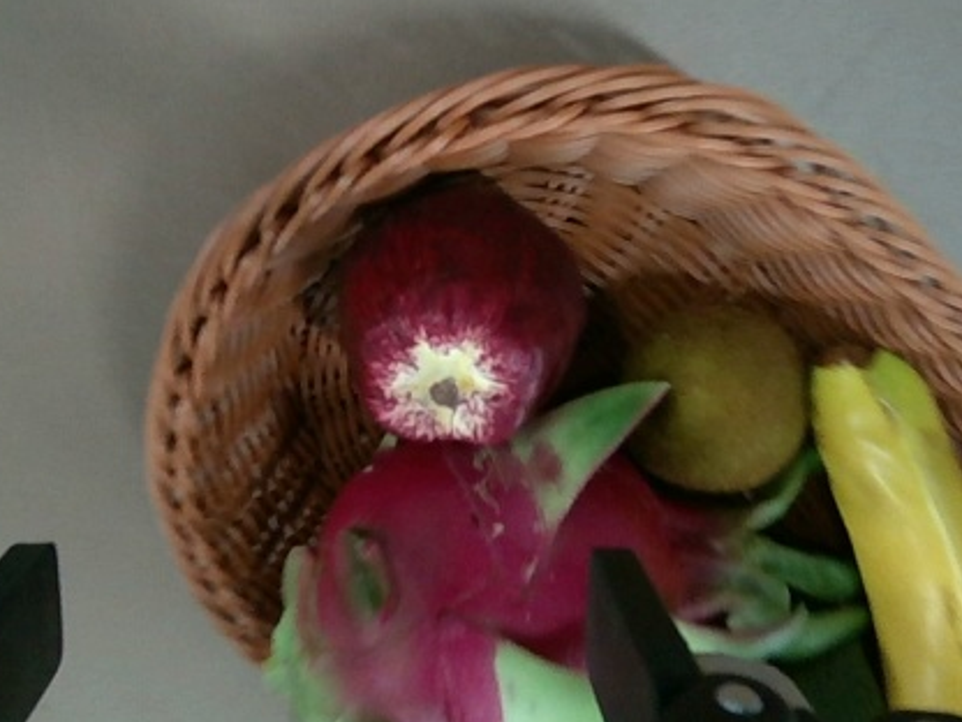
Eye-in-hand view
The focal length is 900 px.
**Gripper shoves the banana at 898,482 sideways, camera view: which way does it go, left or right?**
Right.

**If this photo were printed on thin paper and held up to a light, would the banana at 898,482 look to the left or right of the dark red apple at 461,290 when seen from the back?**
Left.

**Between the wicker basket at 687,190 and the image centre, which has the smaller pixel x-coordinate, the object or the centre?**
The centre.

